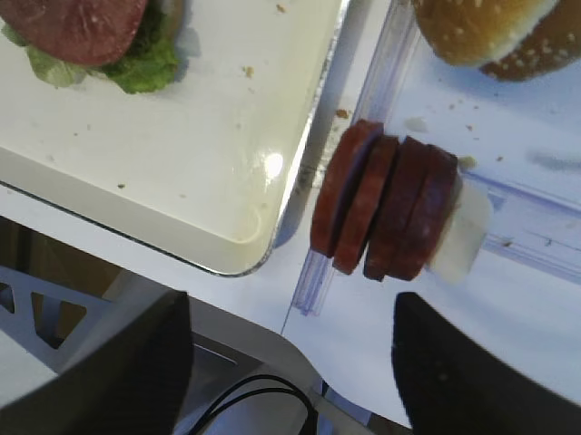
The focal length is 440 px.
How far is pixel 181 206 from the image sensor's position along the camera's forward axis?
265 mm

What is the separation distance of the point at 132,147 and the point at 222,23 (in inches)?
3.53

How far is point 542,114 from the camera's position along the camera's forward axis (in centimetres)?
20.5

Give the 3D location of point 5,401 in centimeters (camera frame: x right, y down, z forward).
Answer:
(-32.6, 22.6, 50.6)

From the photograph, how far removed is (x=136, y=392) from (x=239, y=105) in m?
0.18

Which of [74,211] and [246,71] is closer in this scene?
[246,71]

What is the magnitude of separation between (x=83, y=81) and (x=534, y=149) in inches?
9.57

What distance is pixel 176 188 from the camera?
26.2 centimetres

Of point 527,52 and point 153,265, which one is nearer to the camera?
point 527,52

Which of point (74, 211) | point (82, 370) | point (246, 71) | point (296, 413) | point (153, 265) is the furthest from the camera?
point (296, 413)

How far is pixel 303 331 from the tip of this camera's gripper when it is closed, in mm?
158

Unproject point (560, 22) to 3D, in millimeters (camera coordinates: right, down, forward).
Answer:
(78, -53, 130)

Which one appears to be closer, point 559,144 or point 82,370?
point 82,370

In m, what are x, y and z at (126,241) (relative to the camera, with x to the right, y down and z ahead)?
(-0.107, 0.024, 0.286)

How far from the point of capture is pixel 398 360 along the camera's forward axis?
0.11 meters

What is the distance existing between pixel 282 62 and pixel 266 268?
0.387ft

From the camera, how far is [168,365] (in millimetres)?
101

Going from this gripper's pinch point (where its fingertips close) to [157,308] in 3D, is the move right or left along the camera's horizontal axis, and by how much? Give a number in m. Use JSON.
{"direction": "left", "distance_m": 0.032}

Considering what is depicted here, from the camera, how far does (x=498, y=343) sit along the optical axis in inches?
9.48

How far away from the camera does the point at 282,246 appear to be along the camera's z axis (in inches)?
10.18

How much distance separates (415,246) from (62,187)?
0.694 feet

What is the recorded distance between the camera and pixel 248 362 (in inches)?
20.37

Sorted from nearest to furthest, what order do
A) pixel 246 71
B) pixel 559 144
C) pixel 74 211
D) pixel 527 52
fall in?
pixel 527 52, pixel 559 144, pixel 246 71, pixel 74 211

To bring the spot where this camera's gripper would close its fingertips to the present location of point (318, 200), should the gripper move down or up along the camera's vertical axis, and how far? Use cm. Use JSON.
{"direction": "up", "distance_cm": 3.4}

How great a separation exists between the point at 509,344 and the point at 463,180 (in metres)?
0.11

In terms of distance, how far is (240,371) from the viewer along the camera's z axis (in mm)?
493

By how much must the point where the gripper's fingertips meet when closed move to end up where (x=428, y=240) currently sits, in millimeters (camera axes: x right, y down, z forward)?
(55, -18, 59)
